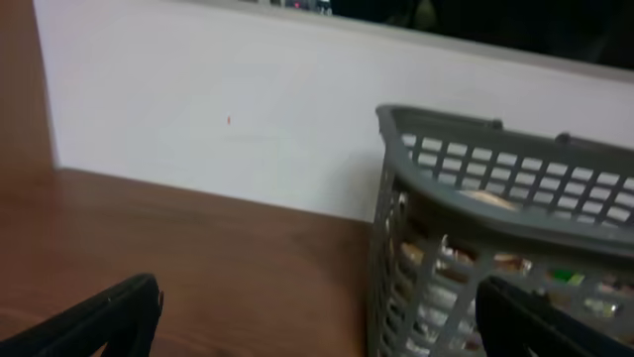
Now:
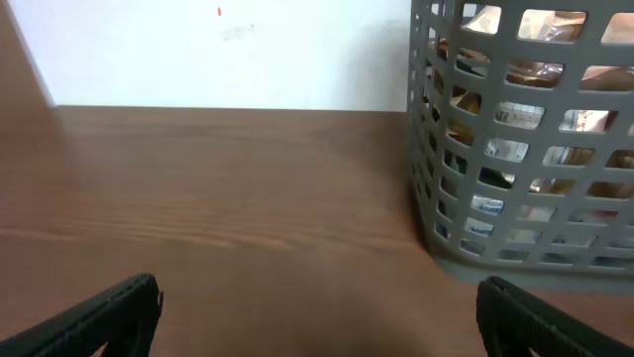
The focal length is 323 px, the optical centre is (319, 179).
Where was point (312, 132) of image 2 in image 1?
[291, 233]
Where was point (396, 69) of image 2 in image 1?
[369, 189]
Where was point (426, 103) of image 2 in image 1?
[384, 249]
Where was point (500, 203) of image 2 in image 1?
[427, 351]
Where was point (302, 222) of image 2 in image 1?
[272, 328]
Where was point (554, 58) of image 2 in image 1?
[459, 270]
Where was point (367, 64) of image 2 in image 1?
[345, 181]
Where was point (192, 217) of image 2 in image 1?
[176, 310]
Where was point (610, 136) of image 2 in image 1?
hidden
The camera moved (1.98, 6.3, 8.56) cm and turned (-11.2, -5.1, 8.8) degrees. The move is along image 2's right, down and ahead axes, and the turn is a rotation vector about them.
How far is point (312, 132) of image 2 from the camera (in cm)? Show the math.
Same point in image 1: (291, 233)
Lens distortion: small
With the camera's turn undone = (291, 233) rotated by (11.2, 5.1, -8.8) degrees = (324, 171)
Shift in y = 171 - 132 = 39 px
Pixels from centre = 171 - 179 = -8 px
Depth = (focal length * move down - pixels from centre * move ahead) / shift = (323 * 6.3 - (-8) * 8.56) / 39 = (2034.9 - (-68.48)) / 39 = 2103.38 / 39 = 53.9 cm
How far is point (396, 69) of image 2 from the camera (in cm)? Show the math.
Same point in image 1: (369, 189)
Lens distortion: small
With the camera's turn undone = (369, 189) rotated by (11.2, 5.1, -8.8) degrees = (396, 115)
Shift in y = 115 - 69 = 46 px
Pixels from centre = 115 - 179 = -64 px
Depth = (focal length * move down - pixels from centre * move ahead) / shift = (323 * 6.3 - (-64) * 8.56) / 46 = (2034.9 - (-547.84)) / 46 = 2582.74 / 46 = 56.1 cm
